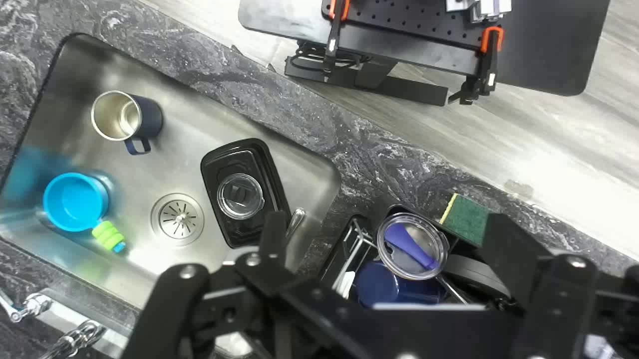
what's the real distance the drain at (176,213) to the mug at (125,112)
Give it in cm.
22.9 cm
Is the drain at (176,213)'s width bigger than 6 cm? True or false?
true
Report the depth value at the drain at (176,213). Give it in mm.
780 mm
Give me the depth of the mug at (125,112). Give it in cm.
74.3 cm
